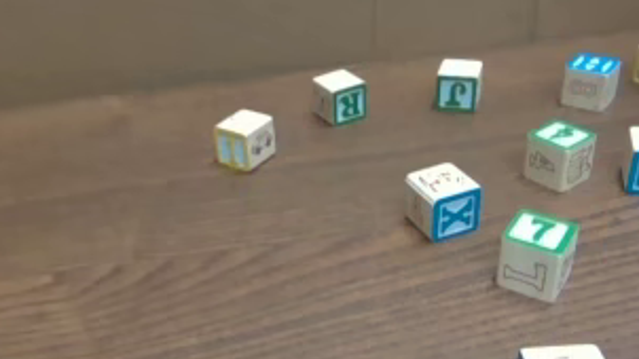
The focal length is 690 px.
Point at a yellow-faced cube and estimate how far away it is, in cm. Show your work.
Pixel: (246, 140)
Opposite edges: (245, 110), (245, 169)
Apparent size = 169 − 110 = 59 px
Actual size ≈ 4.1 cm
Distance = focal length × actual size / apparent size = 690 × 4.1 / 59 = 47.9 cm
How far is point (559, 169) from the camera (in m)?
0.412
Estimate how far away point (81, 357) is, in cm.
34.0
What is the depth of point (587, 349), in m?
0.272
